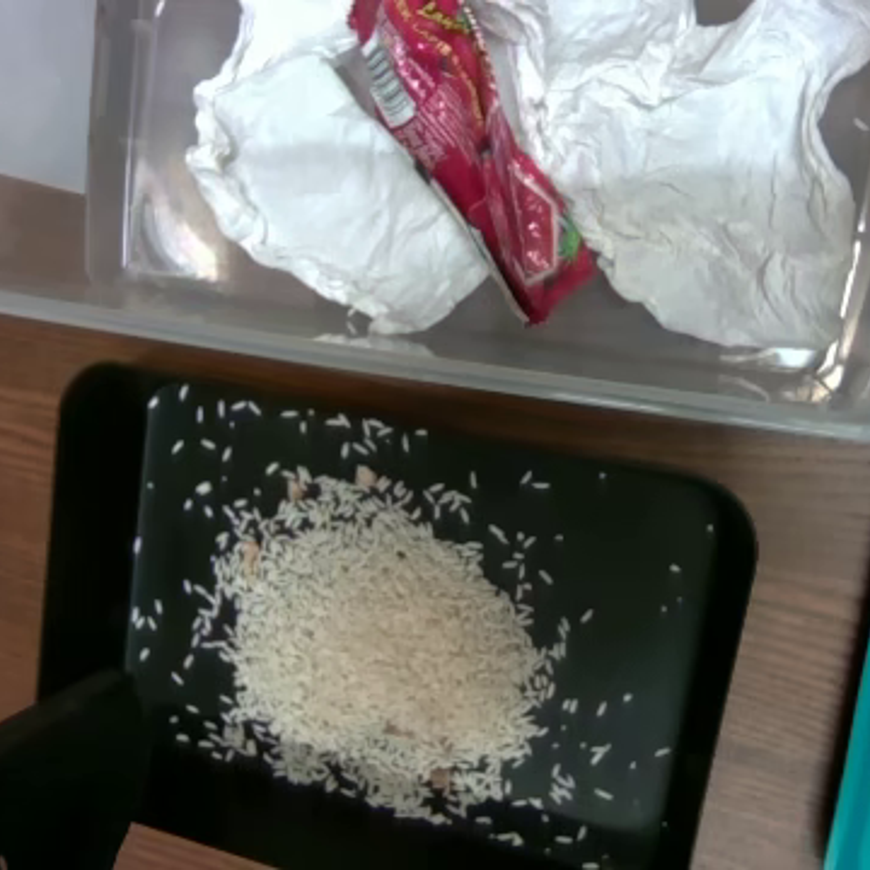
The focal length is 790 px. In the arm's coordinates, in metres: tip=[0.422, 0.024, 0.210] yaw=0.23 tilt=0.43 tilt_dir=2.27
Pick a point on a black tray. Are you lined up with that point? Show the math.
Black tray: at (639, 520)
Where the gripper would land: (633, 484)
Error right in the picture ≈ 0.002 m
Error up in the picture ≈ -0.015 m
Picture right, in the arm's axes = (cos(yaw), sin(yaw)) = (cos(0.23), sin(0.23)) = (0.974, 0.228)
Picture up, in the arm's axes = (-sin(yaw), cos(yaw)) = (-0.228, 0.974)
Move = error right × picture right + error up × picture up = 0.002 × (0.974, 0.228) + (-0.015) × (-0.228, 0.974) = (0.005, -0.014) m
Target = tip + move = (0.422, 0.024) + (0.005, -0.014) = (0.427, 0.010) m
Distance to move = √(0.005² + (-0.014)²) = 0.015 m
Lined up (within 0.02 m)? 0.015 < 0.02, so yes
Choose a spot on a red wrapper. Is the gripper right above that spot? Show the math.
Red wrapper: at (424, 56)
Where the gripper would land: (633, 484)
Error right in the picture ≈ -0.073 m
Error up in the picture ≈ 0.150 m
Picture right, in the arm's axes = (cos(yaw), sin(yaw)) = (cos(0.23), sin(0.23)) = (0.974, 0.228)
Picture up, in the arm's axes = (-sin(yaw), cos(yaw)) = (-0.228, 0.974)
Move = error right × picture right + error up × picture up = -0.073 × (0.974, 0.228) + 0.150 × (-0.228, 0.974) = (-0.105, 0.129) m
Target = tip + move = (0.422, 0.024) + (-0.105, 0.129) = (0.317, 0.153) m
Distance to move = √((-0.105)² + 0.129²) = 0.166 m
Lined up (within 0.02 m)? 0.166 ≥ 0.02, so no
